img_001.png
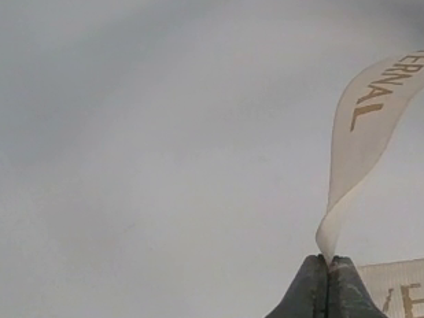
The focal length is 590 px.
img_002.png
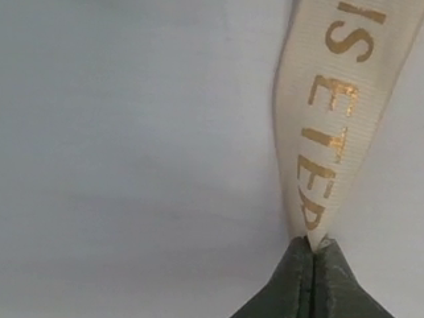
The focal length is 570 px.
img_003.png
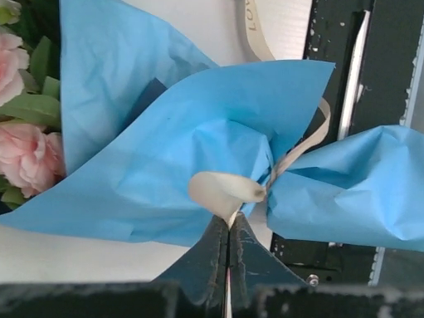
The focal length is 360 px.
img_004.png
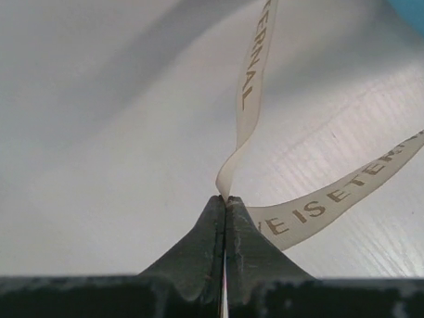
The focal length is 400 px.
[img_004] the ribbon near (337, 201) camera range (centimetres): 15.8
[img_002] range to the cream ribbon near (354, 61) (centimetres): 11.6
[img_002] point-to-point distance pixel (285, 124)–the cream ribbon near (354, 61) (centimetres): 2.2
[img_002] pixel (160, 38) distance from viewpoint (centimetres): 12.4
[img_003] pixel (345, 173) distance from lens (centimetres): 31.3
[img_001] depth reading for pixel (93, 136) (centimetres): 25.0
